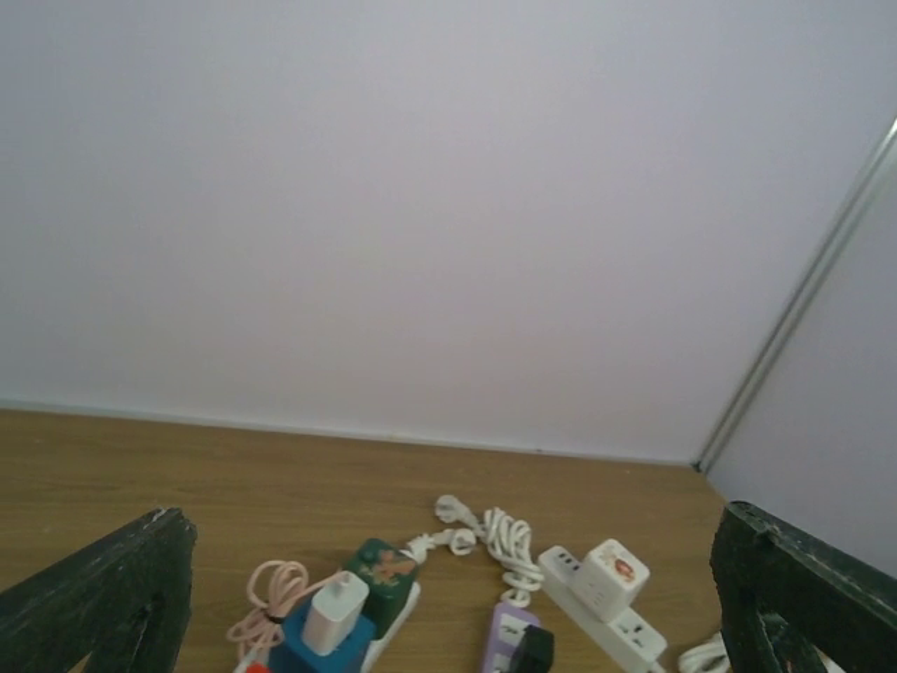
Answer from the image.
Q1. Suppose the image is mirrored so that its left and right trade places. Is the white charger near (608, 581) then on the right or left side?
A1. left

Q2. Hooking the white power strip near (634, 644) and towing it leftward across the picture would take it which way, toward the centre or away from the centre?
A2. toward the centre

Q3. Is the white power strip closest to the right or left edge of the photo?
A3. right

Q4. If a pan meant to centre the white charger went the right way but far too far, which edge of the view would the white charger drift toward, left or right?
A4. left

